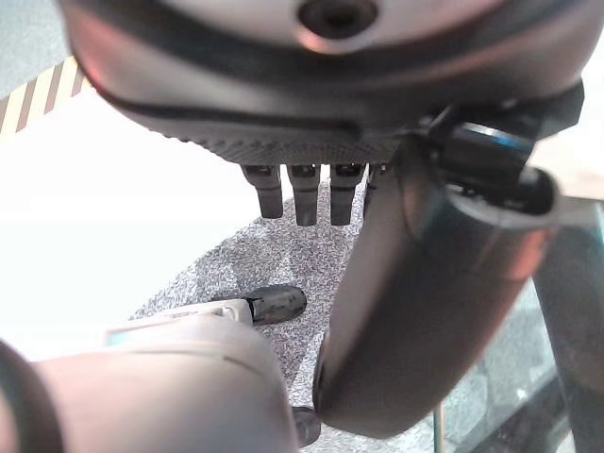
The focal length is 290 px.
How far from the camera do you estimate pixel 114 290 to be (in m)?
0.543

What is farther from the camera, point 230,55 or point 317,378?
point 317,378

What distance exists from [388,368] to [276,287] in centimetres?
51.2

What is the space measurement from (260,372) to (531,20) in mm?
140

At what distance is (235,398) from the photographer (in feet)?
0.346

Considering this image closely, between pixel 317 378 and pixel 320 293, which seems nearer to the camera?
pixel 317 378

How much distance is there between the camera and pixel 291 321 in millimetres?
586

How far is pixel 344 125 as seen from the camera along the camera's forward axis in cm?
6.2

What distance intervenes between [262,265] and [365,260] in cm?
52.3

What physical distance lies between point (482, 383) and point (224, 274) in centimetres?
59.1

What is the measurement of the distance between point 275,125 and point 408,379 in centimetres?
7.8

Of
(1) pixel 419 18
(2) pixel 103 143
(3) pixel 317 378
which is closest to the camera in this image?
(1) pixel 419 18

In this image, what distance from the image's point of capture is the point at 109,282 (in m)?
0.543

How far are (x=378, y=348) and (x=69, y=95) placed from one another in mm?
777

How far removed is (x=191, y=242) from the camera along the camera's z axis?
0.569 metres

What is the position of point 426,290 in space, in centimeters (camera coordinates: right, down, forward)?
(2.6, 1.3, 6.8)

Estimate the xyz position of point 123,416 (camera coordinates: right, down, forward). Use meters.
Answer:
(-0.045, 0.042, 0.066)

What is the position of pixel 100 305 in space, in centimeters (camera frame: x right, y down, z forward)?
(-40.6, 12.8, 53.7)

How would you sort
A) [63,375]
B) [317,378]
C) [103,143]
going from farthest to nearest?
1. [103,143]
2. [317,378]
3. [63,375]

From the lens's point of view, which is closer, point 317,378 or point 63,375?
point 63,375

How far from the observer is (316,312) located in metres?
0.596

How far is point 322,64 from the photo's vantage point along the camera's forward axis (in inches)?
2.09

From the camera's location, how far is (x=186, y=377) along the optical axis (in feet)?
0.319
